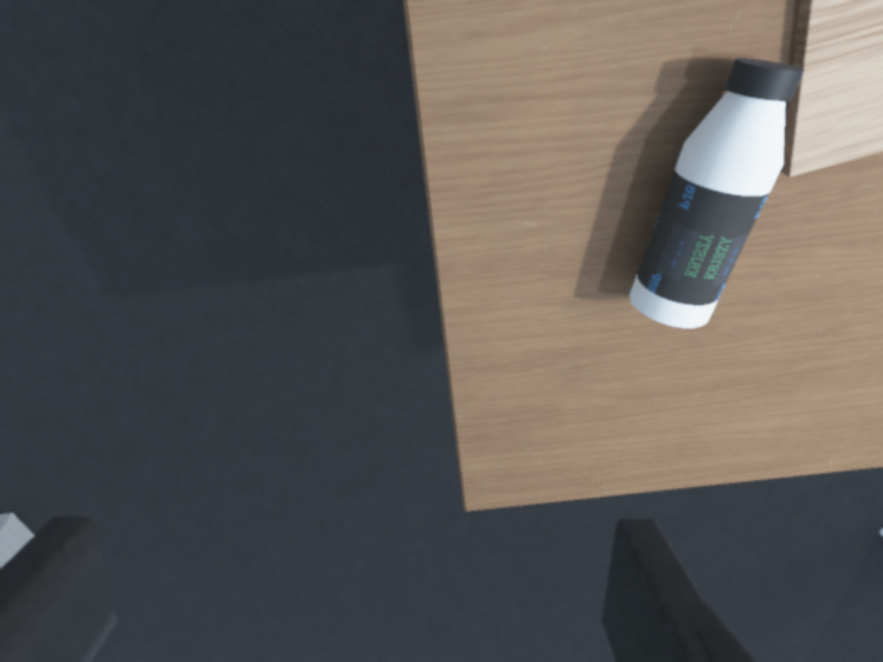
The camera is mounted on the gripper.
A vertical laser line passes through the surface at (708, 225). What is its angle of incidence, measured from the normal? Approximately 26°
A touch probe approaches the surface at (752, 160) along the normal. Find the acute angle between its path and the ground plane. Approximately 68°
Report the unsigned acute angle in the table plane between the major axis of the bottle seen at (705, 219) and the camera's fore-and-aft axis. Approximately 10°
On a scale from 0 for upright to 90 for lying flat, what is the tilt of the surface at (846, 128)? Approximately 90°
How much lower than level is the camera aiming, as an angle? Approximately 54°
